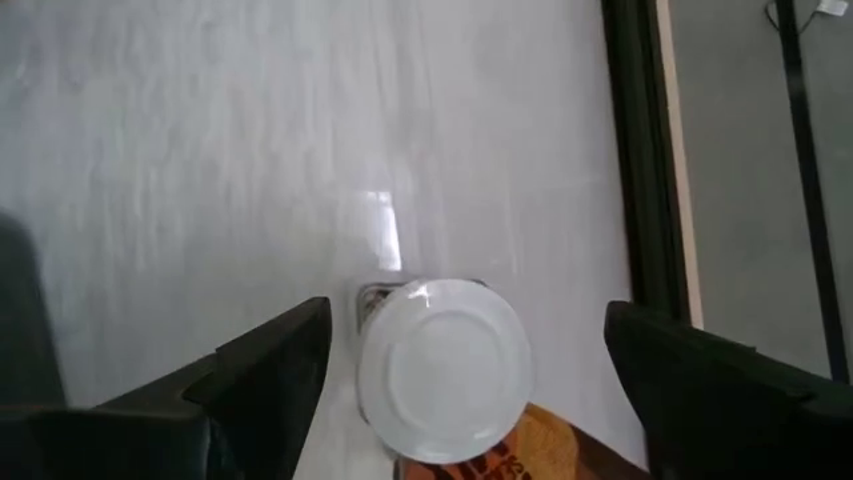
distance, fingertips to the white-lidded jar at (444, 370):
15mm
